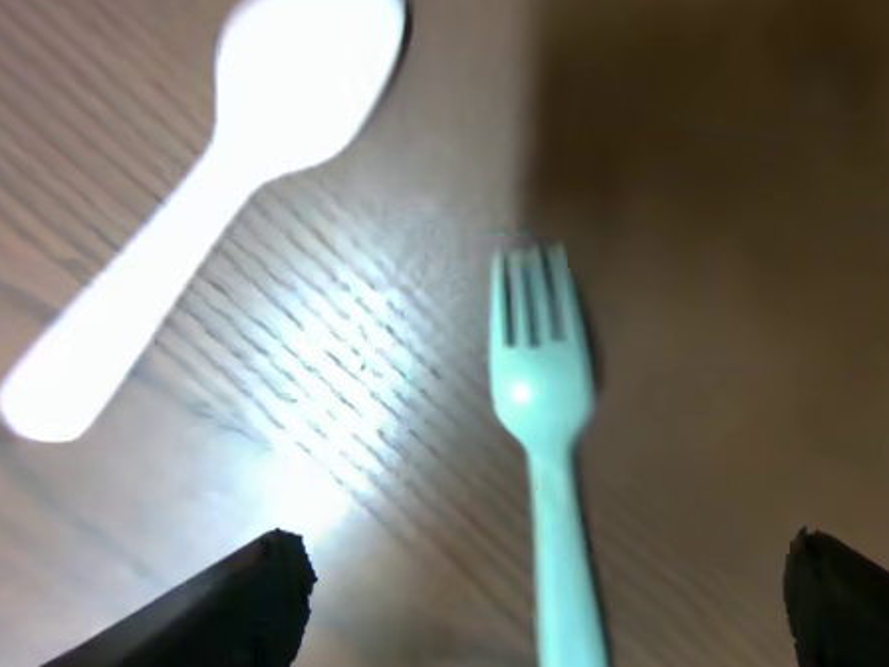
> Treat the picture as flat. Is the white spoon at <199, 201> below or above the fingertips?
above
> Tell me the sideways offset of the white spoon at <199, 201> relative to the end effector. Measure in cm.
8.5 centimetres to the left
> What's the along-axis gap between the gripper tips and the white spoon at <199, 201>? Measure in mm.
about 88 millimetres
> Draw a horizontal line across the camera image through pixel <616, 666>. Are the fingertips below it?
no
